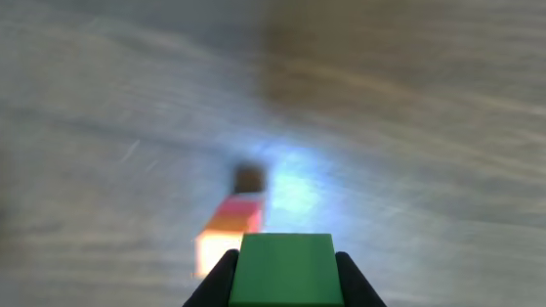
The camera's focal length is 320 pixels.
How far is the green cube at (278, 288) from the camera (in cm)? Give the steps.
Real span ≈ 2.6 cm
Edge pixels: (232, 288), (340, 288)
Apparent span = 340 - 232 = 108 px
Depth = focal length * real span / apparent span = 320 * 2.6 / 108 = 7.7 cm
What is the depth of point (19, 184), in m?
0.25
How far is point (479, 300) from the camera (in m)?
0.25
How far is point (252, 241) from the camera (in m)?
0.09
